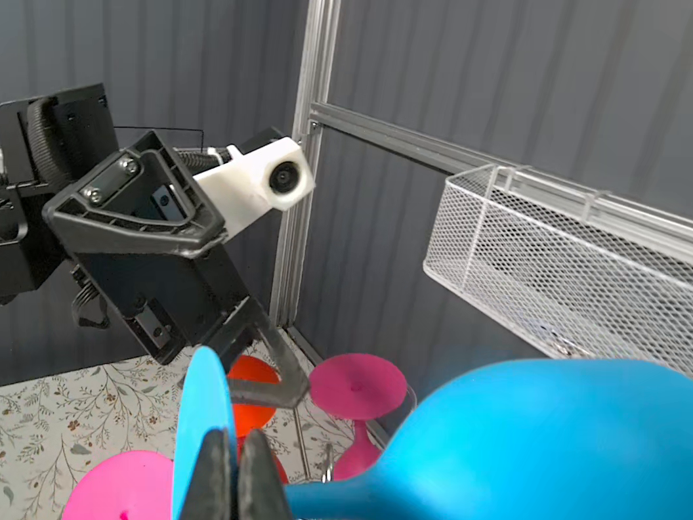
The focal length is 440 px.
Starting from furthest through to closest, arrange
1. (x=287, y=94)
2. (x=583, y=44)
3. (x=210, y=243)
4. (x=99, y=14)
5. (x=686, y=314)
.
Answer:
(x=287, y=94)
(x=99, y=14)
(x=583, y=44)
(x=686, y=314)
(x=210, y=243)

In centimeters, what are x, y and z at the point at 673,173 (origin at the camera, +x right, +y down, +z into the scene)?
(29.1, -8.0, 48.8)

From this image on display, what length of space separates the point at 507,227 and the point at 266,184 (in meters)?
0.298

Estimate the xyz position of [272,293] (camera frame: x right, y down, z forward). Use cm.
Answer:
(-18.2, 7.3, 104.6)

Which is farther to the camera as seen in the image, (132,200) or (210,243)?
(132,200)

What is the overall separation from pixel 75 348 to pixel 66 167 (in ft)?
2.264

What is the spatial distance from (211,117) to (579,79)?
55.4 cm

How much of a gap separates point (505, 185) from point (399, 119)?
0.760 feet

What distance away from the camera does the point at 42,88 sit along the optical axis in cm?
57.6

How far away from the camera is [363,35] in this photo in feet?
2.538

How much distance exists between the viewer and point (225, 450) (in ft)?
0.279

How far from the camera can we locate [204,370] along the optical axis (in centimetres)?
11.9

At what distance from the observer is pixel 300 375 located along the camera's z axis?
0.228 metres

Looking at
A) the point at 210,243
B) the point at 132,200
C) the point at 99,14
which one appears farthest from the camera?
the point at 99,14

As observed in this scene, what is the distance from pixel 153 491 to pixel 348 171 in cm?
66.1

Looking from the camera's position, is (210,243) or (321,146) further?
(321,146)

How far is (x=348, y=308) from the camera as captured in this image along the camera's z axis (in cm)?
91.3

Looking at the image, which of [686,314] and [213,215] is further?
[686,314]

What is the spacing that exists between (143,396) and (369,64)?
0.680 metres

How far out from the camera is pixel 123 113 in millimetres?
670

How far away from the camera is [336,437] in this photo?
0.796m

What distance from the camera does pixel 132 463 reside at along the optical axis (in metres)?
0.286

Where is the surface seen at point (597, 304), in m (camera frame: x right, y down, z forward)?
(0.209, 0.031, 0.457)
